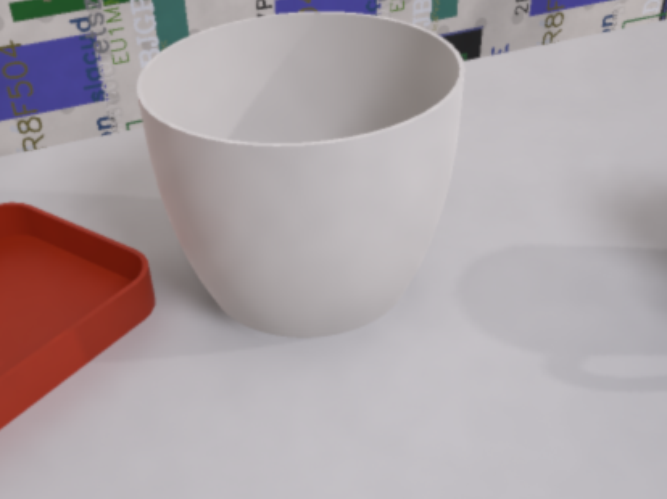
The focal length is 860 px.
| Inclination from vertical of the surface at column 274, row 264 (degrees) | 9 |
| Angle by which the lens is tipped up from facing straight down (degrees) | 56 |
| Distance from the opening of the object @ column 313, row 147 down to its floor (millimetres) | 121 |
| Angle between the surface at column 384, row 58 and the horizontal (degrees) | 88 |
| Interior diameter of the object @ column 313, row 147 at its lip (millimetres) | 154 |
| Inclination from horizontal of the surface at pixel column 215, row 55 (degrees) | 89 |
